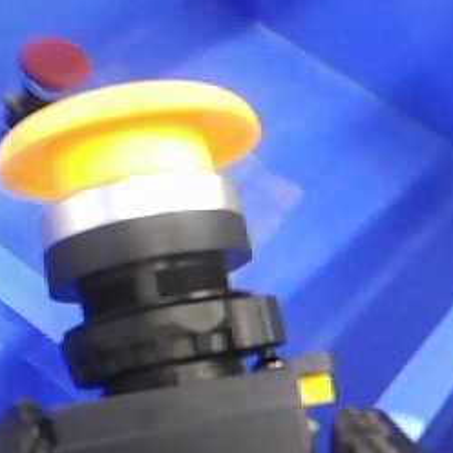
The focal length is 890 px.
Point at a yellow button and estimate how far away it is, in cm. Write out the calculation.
Position in the image: (137, 128)
Opposite edges: (115, 87), (132, 176)
Size in pixels = sqrt((132 - 115)**2 + (176 - 87)**2) = 91 px
Actual size ~ 1.1 cm
Depth = focal length * actual size / size in pixels = 890 * 1.1 / 91 = 10.8 cm
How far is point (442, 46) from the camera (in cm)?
59.5
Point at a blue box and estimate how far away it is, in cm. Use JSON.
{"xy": [450, 106], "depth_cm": 61.4}
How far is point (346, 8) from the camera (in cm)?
62.5
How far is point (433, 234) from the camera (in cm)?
56.7
